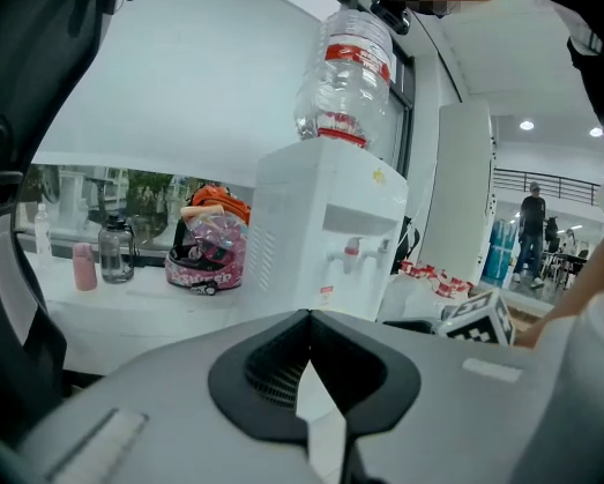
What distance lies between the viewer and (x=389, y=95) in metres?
1.03

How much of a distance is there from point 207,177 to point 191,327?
58.5 cm

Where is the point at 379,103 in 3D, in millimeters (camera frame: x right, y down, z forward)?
(179, -320, 313)

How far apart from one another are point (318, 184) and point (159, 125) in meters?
0.76

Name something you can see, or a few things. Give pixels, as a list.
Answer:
- water bottle [342, 75]

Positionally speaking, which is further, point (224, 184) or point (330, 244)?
point (224, 184)

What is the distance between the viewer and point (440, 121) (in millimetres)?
976

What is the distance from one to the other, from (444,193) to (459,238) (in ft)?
1.13

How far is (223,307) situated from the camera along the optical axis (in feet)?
1.62

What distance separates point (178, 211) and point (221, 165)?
0.29 m

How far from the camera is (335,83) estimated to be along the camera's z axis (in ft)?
0.93

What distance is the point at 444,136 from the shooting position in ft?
3.20

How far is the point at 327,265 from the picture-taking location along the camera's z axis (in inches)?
12.81

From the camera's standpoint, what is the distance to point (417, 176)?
46.48 inches

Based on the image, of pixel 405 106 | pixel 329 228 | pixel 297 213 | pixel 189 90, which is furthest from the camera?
pixel 405 106

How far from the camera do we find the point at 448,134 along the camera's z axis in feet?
3.09

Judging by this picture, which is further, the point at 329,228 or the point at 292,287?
the point at 329,228

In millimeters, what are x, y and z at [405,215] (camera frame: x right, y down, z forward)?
(844, -209, 1274)
